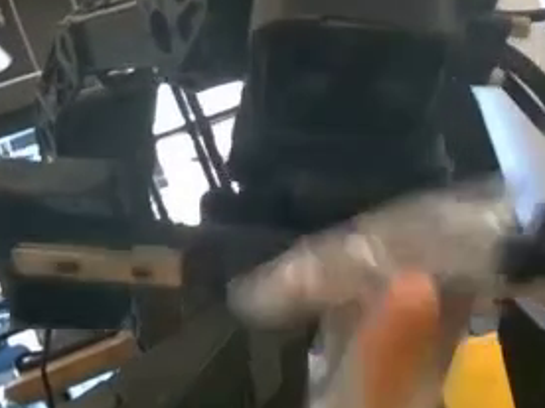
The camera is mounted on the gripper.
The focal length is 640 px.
Point 279,34 — depth? -> Approximately 143 millimeters
Depth reading at point 267,192? -> Approximately 169 millimeters
quick q: point 281,105 under 300 millimeters from the cam? -> Yep
Calculate the distance from point 312,190 to point 267,192. -> Approximately 12 millimeters
